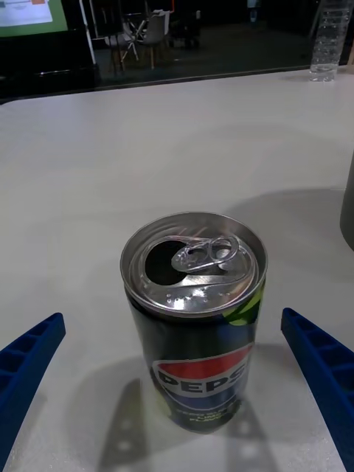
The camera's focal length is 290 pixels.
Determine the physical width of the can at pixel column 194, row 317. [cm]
Probably around 5 centimetres.
